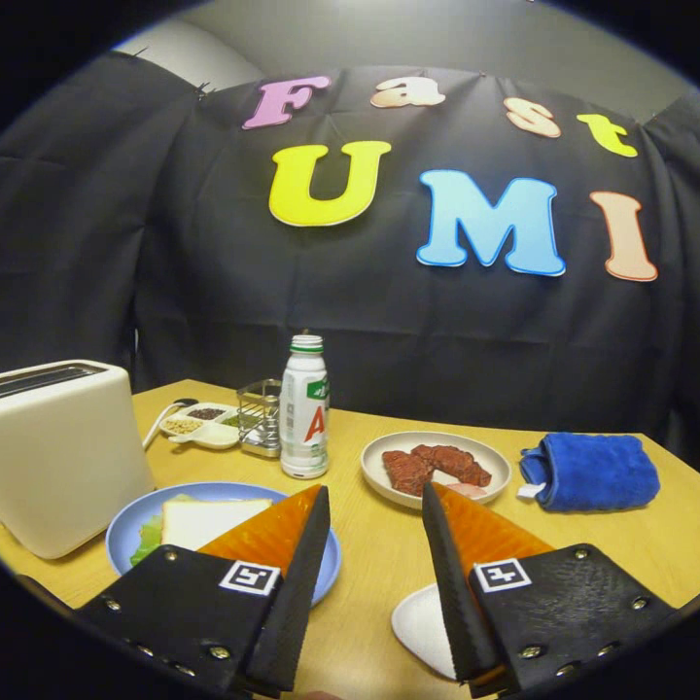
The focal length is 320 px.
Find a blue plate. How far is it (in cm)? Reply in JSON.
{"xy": [143, 508], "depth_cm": 20.8}
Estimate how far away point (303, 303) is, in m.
0.721
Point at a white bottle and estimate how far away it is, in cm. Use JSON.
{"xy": [303, 385], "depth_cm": 37.1}
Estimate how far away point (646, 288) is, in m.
0.609
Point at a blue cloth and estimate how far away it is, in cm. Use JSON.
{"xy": [597, 470], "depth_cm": 32.3}
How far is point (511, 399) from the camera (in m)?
0.698
